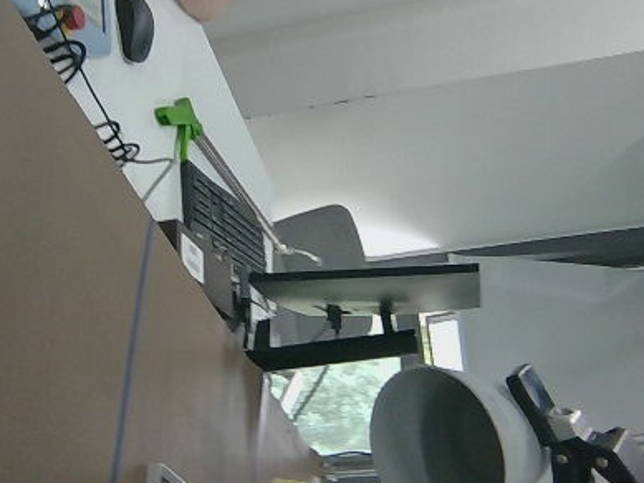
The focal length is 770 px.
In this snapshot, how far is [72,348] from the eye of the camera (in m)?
0.645

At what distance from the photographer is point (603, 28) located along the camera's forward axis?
7.739 feet

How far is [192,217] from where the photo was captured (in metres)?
1.243

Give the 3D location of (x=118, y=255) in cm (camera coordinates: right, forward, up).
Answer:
(-20.3, 75.5, -1.4)

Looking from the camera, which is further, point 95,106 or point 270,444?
point 270,444

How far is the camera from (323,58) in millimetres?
2543

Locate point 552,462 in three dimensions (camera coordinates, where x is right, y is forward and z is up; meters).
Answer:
(0.117, 0.419, -0.113)

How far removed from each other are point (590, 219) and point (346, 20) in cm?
119.2

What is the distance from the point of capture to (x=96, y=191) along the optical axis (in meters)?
0.727

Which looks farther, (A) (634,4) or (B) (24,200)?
(A) (634,4)

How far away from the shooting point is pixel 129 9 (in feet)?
3.550

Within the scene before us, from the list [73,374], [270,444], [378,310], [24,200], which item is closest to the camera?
[24,200]

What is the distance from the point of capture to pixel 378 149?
2.633 metres

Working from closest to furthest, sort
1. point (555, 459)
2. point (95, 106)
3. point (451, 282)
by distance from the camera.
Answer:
1. point (555, 459)
2. point (95, 106)
3. point (451, 282)

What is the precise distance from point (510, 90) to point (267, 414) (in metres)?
1.563

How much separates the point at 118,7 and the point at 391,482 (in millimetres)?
860

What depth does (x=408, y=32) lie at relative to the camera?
252.4 centimetres

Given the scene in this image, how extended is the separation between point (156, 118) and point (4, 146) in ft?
2.033

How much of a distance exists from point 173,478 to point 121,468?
99 mm

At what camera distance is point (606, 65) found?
7.658 feet

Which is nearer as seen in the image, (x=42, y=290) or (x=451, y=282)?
(x=42, y=290)

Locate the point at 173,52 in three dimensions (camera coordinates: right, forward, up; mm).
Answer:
(-258, 1307, 330)

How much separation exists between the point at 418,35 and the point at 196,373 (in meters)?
1.846
